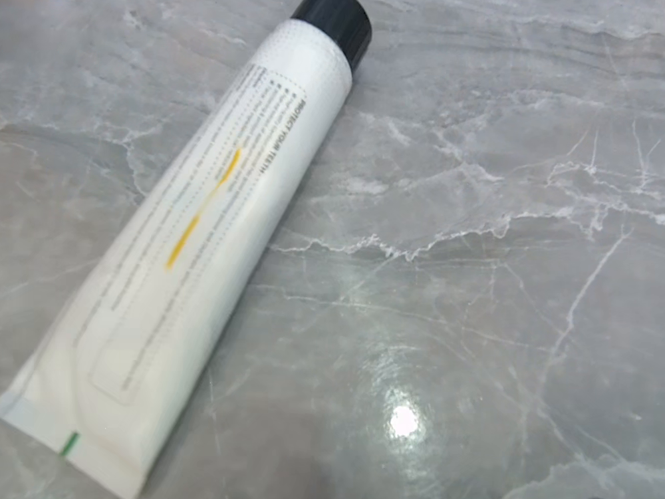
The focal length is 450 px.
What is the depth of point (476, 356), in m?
0.146
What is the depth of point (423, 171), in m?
0.166
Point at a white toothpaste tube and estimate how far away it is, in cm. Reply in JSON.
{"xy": [96, 394], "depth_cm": 13.2}
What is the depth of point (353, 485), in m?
0.130
